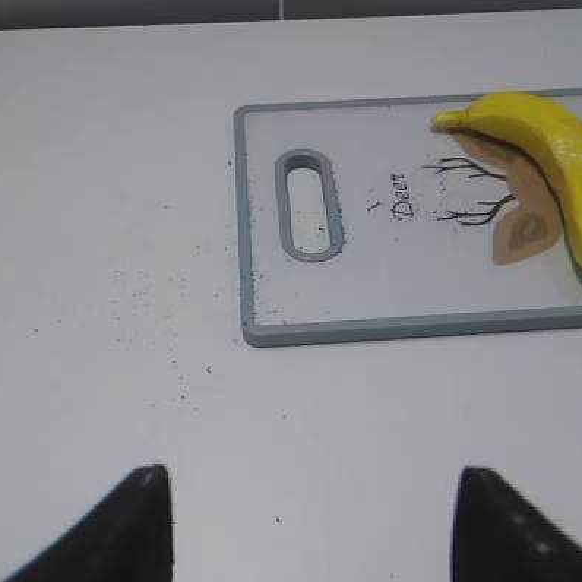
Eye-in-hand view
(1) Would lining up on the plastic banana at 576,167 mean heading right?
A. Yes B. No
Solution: A.
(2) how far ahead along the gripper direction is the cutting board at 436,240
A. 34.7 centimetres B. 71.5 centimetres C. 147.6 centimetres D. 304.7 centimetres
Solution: A.
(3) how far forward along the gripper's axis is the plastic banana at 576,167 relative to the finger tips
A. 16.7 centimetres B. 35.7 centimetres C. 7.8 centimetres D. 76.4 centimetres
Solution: B.
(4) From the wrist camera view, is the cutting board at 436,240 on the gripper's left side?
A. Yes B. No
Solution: B.
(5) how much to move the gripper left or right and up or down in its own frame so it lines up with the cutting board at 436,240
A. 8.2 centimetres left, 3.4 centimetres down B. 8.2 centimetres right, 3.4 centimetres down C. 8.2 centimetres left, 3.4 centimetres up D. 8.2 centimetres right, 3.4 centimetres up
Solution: B.
